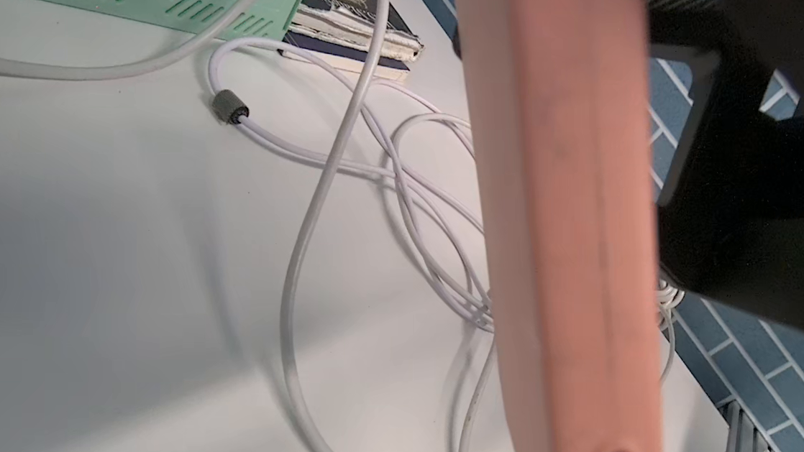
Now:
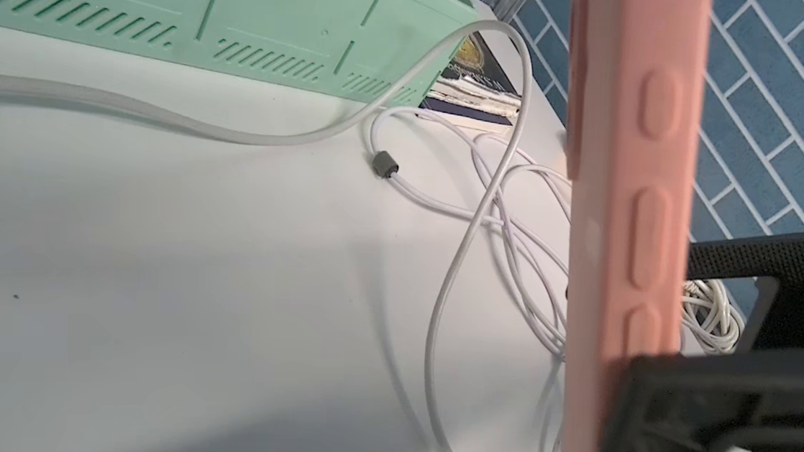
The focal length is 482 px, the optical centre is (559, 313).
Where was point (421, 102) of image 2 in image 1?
[283, 37]
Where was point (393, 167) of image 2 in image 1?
[241, 109]
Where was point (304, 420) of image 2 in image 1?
[100, 421]
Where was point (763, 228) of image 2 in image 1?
hidden
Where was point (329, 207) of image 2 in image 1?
[145, 156]
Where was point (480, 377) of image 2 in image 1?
[367, 350]
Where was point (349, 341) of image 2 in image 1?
[174, 318]
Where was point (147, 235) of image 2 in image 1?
out of view
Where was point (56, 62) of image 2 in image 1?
out of view
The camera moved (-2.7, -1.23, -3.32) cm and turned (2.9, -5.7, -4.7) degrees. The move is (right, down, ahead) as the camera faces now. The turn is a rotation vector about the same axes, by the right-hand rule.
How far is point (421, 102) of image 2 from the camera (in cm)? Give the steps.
In image 1: (283, 37)
Lens distortion: small, but non-square pixels can throw off triangulation
Estimated depth ≈ 37.7 cm
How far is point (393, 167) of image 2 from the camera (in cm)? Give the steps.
In image 1: (241, 109)
Lens distortion: small, but non-square pixels can throw off triangulation
Estimated depth ≈ 30.4 cm
